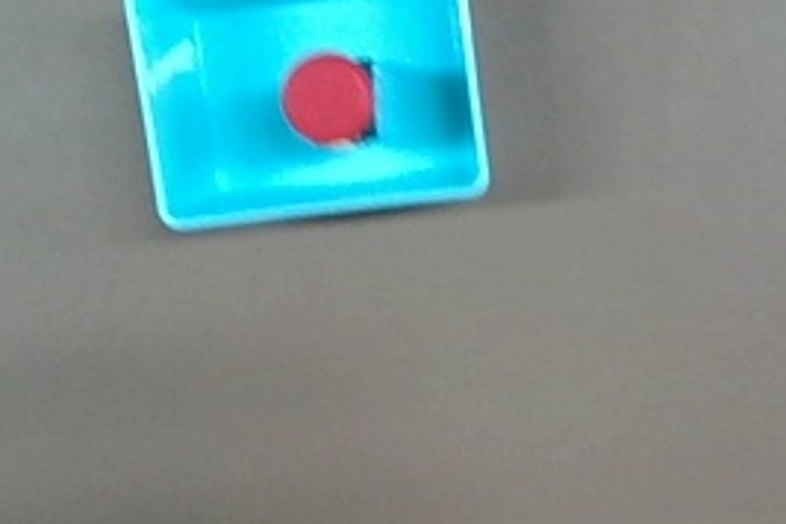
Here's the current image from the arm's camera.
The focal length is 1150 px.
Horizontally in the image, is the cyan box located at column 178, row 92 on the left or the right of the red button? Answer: Left
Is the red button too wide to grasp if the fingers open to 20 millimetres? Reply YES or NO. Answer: YES
